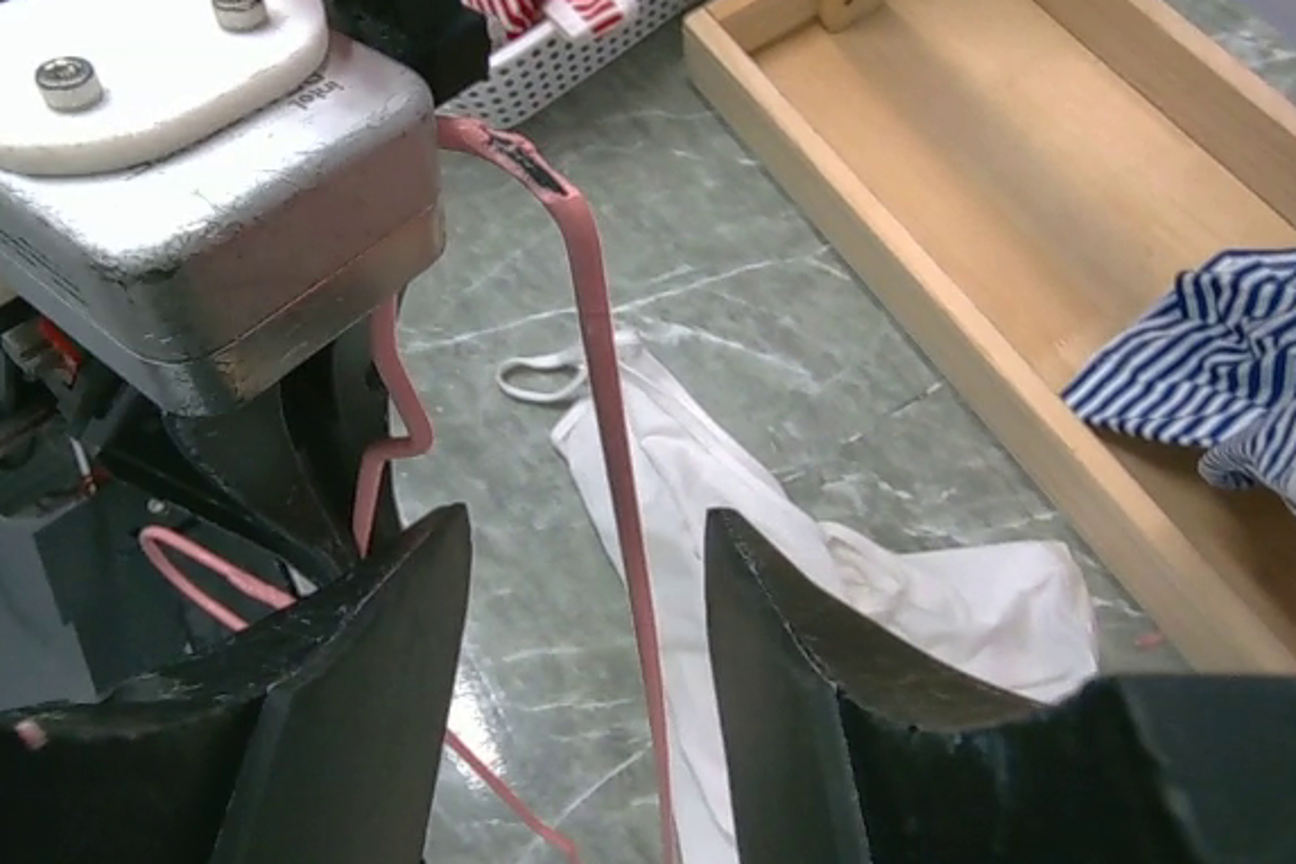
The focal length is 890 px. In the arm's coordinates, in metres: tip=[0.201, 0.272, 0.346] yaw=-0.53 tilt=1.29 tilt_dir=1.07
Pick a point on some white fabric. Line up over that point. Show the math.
White fabric: pixel (1000, 611)
Where the gripper would land: (689, 706)
Offset right in the picture ~ 0.158 m
Offset up in the picture ~ 0.044 m
Picture right, in the arm's axes = (cos(yaw), sin(yaw)) = (cos(-0.53), sin(-0.53)) = (0.863, -0.506)
Picture up, in the arm's axes = (-sin(yaw), cos(yaw)) = (0.506, 0.863)
Move = offset right * picture right + offset up * picture up = 0.158 * (0.863, -0.506) + 0.044 * (0.506, 0.863) = (0.159, -0.042) m
Goal = tip + move = (0.201, 0.272) + (0.159, -0.042) = (0.360, 0.230) m
Distance to move = sqrt(0.159**2 + (-0.042)**2) = 0.164 m
Lined up before the move (within 0.02 m)? 0.164 >= 0.02, so no
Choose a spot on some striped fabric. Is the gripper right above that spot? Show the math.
Striped fabric: pixel (1217, 367)
Where the gripper would land: (689, 706)
Offset right in the picture ~ 0.275 m
Offset up in the picture ~ 0.159 m
Picture right, in the arm's axes = (cos(yaw), sin(yaw)) = (cos(-0.53), sin(-0.53)) = (0.863, -0.506)
Picture up, in the arm's axes = (-sin(yaw), cos(yaw)) = (0.506, 0.863)
Move = offset right * picture right + offset up * picture up = 0.275 * (0.863, -0.506) + 0.159 * (0.506, 0.863) = (0.318, -0.002) m
Goal = tip + move = (0.201, 0.272) + (0.318, -0.002) = (0.519, 0.270) m
Distance to move = sqrt(0.318**2 + (-0.002)**2) = 0.318 m
Lined up (within 0.02 m)? 0.318 >= 0.02, so no
